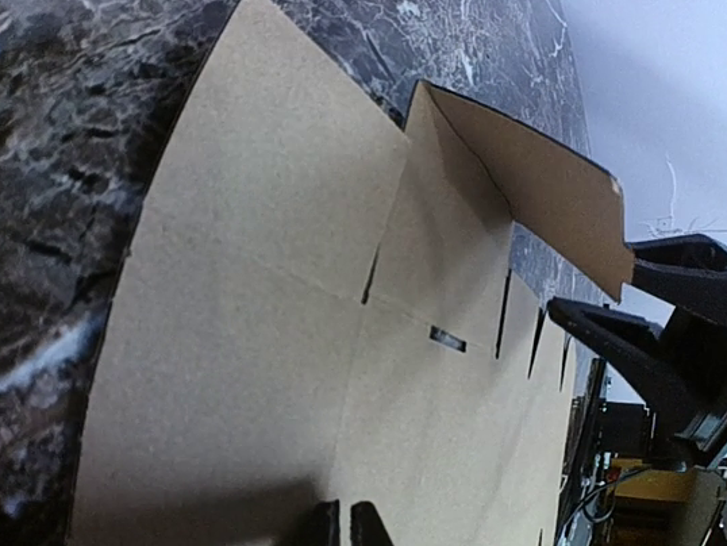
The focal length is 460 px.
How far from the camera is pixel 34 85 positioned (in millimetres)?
47

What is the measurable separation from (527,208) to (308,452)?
127 millimetres

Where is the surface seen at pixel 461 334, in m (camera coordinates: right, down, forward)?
(0.033, 0.020, 0.152)

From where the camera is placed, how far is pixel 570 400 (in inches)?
13.90

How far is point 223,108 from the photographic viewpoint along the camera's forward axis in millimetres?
71

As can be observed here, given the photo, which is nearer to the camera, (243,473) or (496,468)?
(243,473)

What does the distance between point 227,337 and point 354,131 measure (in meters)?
0.054

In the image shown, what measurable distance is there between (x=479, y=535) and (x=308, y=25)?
20.3cm

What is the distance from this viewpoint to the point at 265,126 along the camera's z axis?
0.259 ft

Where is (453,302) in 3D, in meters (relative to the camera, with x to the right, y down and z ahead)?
(0.029, 0.009, 0.145)

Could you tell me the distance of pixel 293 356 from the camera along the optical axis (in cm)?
8.6

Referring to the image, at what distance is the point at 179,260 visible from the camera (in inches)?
2.59

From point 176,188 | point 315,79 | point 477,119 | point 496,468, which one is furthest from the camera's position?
point 496,468

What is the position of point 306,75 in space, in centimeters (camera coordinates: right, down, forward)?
(-1.1, -4.0, 8.7)

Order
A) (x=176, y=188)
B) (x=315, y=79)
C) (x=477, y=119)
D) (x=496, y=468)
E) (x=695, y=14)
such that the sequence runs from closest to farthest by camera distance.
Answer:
(x=176, y=188), (x=315, y=79), (x=477, y=119), (x=496, y=468), (x=695, y=14)

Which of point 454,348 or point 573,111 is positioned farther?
point 573,111

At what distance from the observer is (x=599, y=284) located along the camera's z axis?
178 mm

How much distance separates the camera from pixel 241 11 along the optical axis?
0.073 meters

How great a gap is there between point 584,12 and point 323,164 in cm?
53.8

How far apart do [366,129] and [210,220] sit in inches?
1.95

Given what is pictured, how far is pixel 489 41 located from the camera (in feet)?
0.645

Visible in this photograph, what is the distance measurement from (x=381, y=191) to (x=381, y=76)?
3.4cm

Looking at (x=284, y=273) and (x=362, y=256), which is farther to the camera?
(x=362, y=256)
